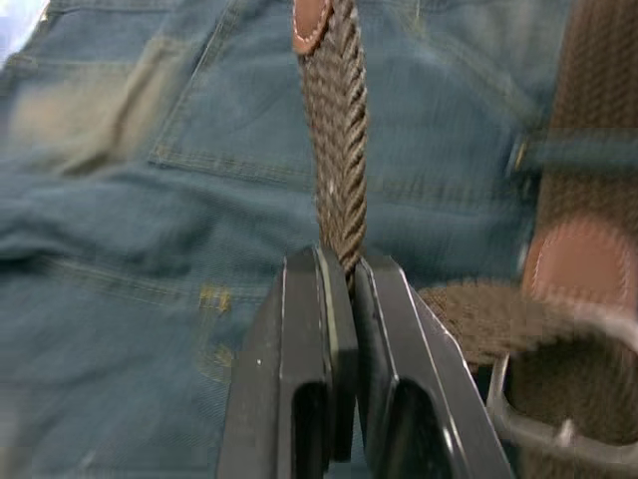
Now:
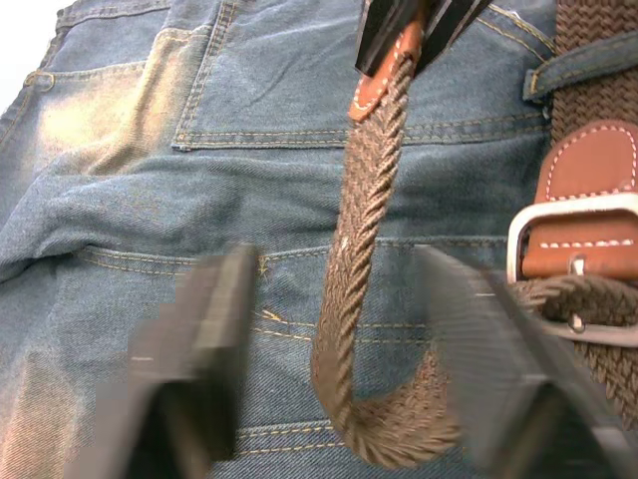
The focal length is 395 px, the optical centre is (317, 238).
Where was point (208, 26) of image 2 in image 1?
[203, 41]
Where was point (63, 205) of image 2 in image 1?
[22, 209]
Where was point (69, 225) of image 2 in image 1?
[25, 230]
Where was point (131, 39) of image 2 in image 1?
[123, 37]
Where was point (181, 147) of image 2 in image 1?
[157, 163]
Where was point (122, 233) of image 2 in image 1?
[80, 247]
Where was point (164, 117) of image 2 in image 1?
[145, 127]
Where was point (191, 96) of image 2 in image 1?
[176, 110]
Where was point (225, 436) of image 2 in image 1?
on the gripper
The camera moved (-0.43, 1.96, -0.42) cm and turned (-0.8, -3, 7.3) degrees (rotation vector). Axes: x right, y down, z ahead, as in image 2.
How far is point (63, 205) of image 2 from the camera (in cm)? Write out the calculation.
Same point in image 1: (22, 209)
Lens distortion: small
With the camera's turn undone = (22, 209) rotated by (0.8, 3, -7.3) degrees = (51, 240)
Parallax in y = 240 − 205 = 35 px
Pixels from centre = 240 − 238 = 2 px
Depth = (focal length × move down − pixels from centre × move ahead) ÷ parallax = (395 × 1.96 − 2 × (-0.42)) ÷ 35 = (774.2 − (-0.84)) ÷ 35 = 775.04 ÷ 35 = 22.1 cm
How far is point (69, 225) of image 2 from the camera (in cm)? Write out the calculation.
Same point in image 1: (25, 230)
Lens distortion: small
With the camera's turn undone = (25, 230) rotated by (0.8, 3, -7.3) degrees = (57, 259)
Parallax in y = 259 − 225 = 34 px
Pixels from centre = 259 − 238 = 21 px
Depth = (focal length × move down − pixels from centre × move ahead) ÷ parallax = (395 × 1.96 − 21 × (-0.42)) ÷ 34 = (774.2 − (-8.82)) ÷ 34 = 783.02 ÷ 34 = 23.0 cm
